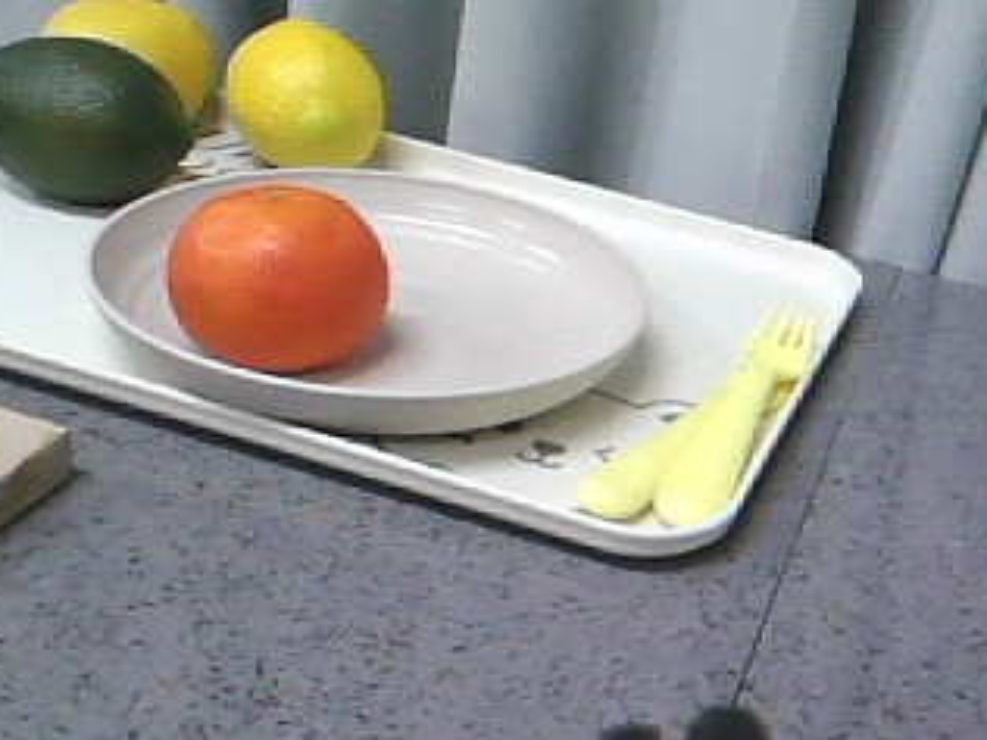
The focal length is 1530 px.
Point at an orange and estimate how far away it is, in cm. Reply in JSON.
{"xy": [279, 279], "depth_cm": 49.7}
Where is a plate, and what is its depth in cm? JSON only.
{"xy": [523, 307], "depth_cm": 61.4}
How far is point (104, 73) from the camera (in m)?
0.609
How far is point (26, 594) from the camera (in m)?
0.418
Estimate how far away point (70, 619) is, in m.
0.411
